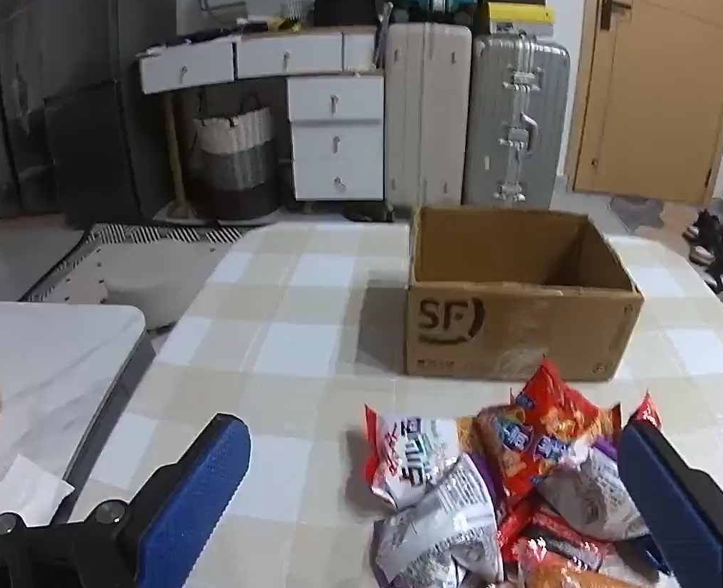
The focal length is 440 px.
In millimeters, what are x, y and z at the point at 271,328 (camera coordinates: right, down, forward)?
(-96, 36, 457)

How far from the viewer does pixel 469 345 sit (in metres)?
0.361

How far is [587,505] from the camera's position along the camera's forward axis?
226 mm

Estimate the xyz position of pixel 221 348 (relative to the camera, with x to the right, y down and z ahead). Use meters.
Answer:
(-0.142, 0.053, 0.429)

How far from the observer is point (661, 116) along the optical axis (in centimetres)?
177.6

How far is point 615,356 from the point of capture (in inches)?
13.63

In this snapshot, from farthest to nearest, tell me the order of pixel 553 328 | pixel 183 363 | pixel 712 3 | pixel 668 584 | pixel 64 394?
1. pixel 712 3
2. pixel 64 394
3. pixel 183 363
4. pixel 553 328
5. pixel 668 584

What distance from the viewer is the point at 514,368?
1.215 ft

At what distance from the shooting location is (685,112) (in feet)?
5.703

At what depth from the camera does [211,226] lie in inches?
66.70

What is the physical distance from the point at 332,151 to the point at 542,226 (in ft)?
4.163

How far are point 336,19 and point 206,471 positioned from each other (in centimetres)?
162.2

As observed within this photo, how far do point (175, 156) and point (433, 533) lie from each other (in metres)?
1.849

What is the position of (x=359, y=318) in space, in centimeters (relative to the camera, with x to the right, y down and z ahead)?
(-0.3, 2.6, 47.6)

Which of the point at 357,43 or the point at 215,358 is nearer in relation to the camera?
the point at 215,358

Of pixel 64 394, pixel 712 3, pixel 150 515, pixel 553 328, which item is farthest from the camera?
pixel 712 3

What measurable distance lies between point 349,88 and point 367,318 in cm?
121.5

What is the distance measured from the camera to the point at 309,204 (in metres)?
1.794

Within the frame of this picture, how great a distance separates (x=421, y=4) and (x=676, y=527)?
5.337 ft

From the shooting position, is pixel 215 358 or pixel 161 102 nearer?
pixel 215 358

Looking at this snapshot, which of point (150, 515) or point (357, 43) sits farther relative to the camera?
point (357, 43)

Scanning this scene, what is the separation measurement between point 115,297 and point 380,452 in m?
1.320

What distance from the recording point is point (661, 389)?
0.364 m
